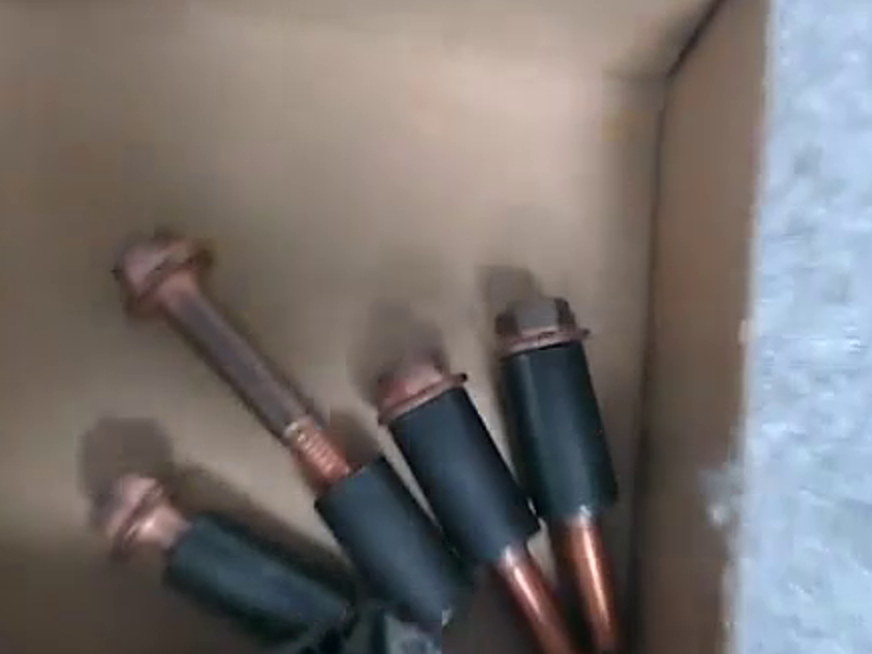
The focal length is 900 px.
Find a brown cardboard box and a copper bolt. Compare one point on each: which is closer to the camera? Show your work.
Brown cardboard box: at (383, 147), depth ~ 19.7 cm
Copper bolt: at (137, 517), depth ~ 17.6 cm
Compare the depths: 17.6 < 19.7
Answer: copper bolt
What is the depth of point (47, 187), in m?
0.19
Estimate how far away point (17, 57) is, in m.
0.19
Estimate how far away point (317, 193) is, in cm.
19.5
